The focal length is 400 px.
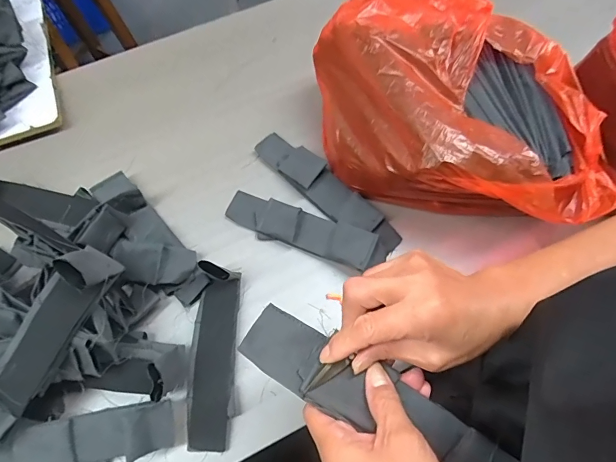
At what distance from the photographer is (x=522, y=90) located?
0.457 metres

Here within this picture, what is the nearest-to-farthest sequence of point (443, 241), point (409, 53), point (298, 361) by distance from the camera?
1. point (298, 361)
2. point (409, 53)
3. point (443, 241)

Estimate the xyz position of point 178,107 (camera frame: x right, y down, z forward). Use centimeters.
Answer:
(-20.4, -19.4, 62.5)

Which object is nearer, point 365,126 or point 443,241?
point 365,126

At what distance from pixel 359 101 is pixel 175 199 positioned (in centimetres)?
27.6

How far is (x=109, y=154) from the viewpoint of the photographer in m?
0.571

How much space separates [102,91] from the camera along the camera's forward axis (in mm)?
602

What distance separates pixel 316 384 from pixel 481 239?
35.0 cm

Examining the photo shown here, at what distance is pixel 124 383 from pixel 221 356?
0.339ft

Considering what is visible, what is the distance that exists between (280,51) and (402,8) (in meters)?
0.218

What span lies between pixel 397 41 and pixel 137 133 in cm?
38.7

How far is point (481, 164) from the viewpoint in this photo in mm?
386

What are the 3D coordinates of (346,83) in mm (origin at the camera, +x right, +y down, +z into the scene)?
(45, -171, 461)

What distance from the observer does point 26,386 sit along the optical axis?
38.1 centimetres

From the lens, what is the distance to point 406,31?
44.9 centimetres

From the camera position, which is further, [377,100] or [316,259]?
[316,259]

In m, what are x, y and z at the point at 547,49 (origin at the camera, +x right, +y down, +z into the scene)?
(0.280, -0.213, 0.465)

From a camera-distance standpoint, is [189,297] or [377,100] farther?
[189,297]

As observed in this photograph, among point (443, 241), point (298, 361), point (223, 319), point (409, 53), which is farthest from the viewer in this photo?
point (443, 241)

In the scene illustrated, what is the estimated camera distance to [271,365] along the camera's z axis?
0.866 ft

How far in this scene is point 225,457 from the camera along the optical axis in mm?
424

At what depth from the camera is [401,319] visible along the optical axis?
233 mm

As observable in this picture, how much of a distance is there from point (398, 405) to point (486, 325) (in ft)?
0.241
